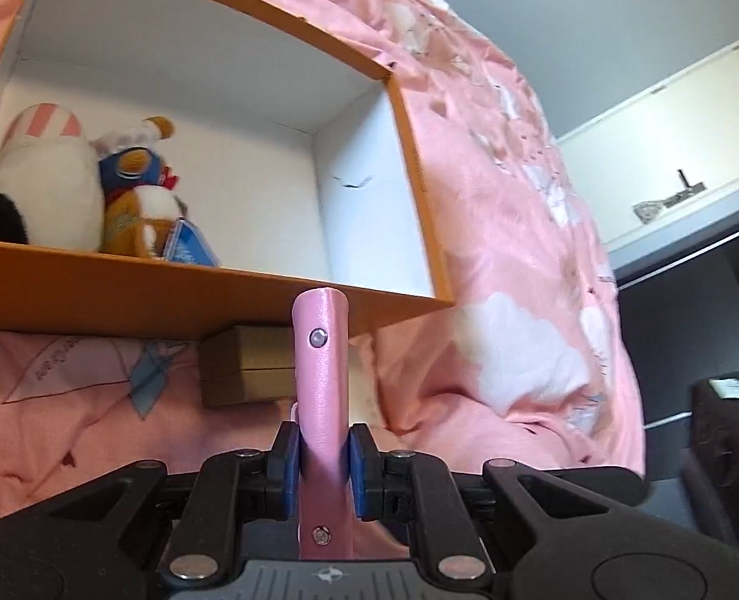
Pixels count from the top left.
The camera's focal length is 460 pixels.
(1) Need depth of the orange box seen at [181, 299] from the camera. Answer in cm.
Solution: 20.1
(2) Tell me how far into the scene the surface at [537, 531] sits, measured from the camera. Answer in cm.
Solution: 6.5
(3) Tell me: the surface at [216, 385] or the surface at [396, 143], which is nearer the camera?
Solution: surface at [216, 385]
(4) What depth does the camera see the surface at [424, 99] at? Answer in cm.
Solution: 59.3
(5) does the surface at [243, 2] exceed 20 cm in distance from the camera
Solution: Yes
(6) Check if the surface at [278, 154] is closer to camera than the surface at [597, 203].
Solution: Yes
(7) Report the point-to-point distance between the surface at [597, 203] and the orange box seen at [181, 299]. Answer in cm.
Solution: 245.3
